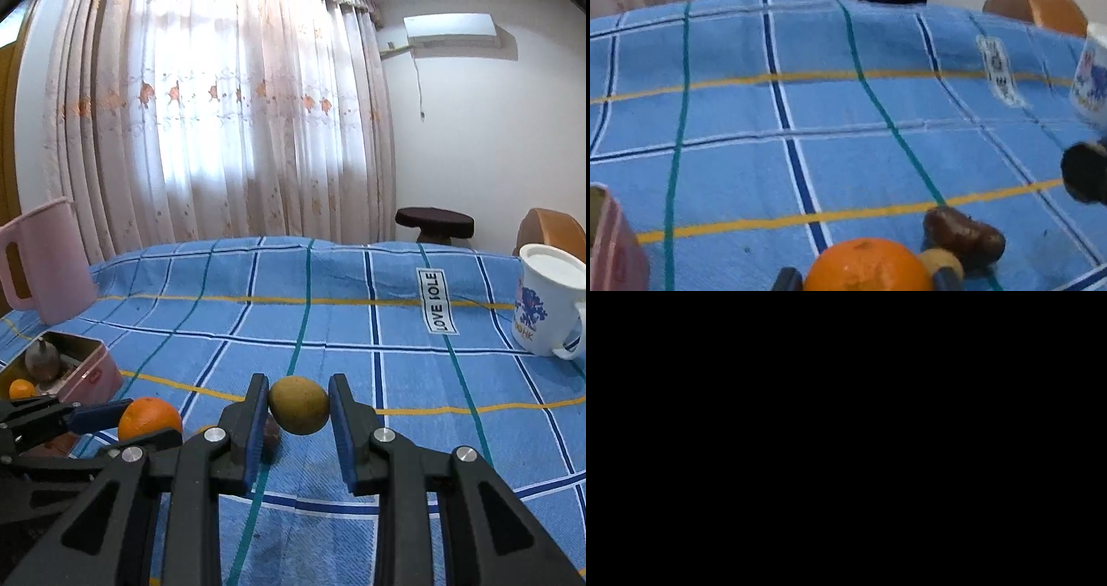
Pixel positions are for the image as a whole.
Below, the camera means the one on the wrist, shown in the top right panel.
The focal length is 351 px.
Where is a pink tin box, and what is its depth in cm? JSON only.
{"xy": [610, 272], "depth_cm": 9.8}
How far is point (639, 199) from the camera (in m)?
0.176
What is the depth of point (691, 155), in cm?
20.9
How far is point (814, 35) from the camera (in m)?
0.299
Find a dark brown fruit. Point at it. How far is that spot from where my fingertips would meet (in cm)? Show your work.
Where the fingertips would meet: at (866, 279), depth ≈ 13.1 cm
Dark brown fruit: at (966, 239), depth ≈ 15.4 cm
Forward = object depth - fingertip depth = 15.4 - 13.1 = 2.3 cm
Right of the fingertips ≈ 4.6 cm
Down from the fingertips ≈ -1.1 cm
Total distance = √(forward² + right² + down²) = √(2.3² + 4.6² + (-1.1)²) = 5.3 cm
